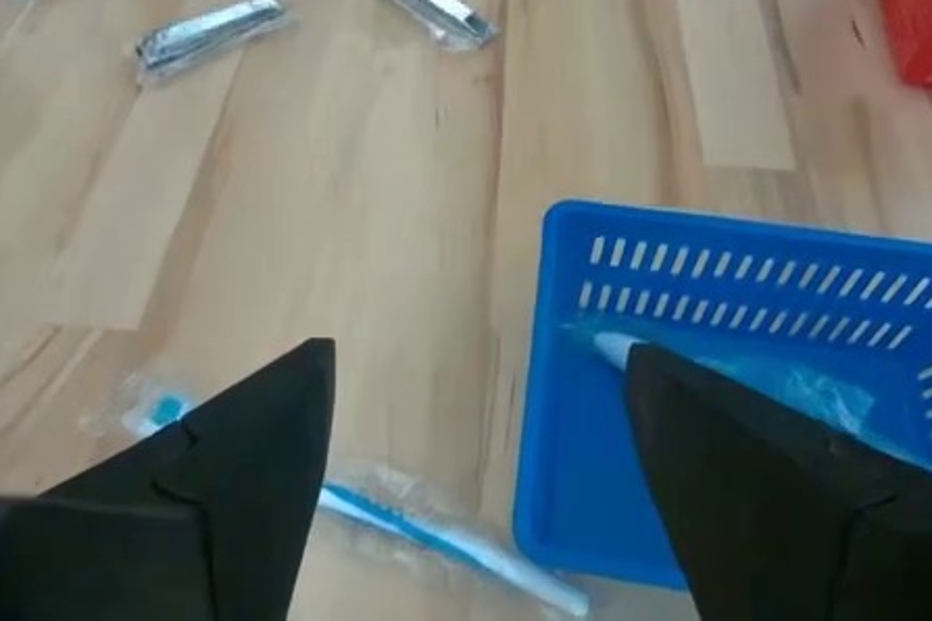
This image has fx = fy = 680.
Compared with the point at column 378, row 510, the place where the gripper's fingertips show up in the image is higher.
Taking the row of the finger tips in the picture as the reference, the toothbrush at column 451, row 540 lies below it.
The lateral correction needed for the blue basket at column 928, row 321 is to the right.
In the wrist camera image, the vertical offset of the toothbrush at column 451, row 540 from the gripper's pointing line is 11 centimeters down.
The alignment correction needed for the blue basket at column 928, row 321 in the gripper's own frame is 16 centimeters right and 5 centimeters down.
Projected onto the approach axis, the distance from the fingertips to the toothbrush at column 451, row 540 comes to 7 centimeters.
